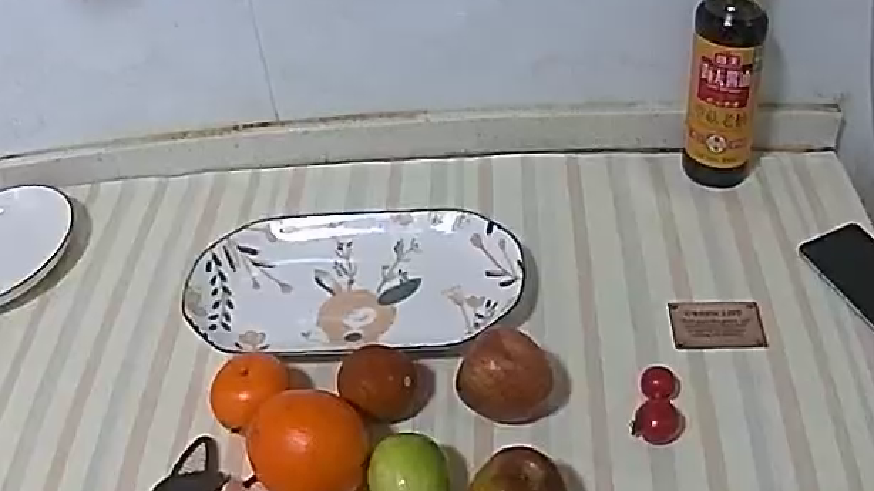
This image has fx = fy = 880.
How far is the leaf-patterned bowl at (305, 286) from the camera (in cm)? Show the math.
Actual size: about 27.5 cm
Edges: (183, 291), (523, 276)
Size in pixels = sqrt((523 - 183)^2 + (291 - 276)^2) = 340 px
Distance = focal length * actual size / size in pixels = 880 * 27.5 / 340 = 71.2 cm
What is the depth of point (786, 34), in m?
0.724
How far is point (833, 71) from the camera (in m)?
0.749
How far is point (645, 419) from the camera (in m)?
0.592
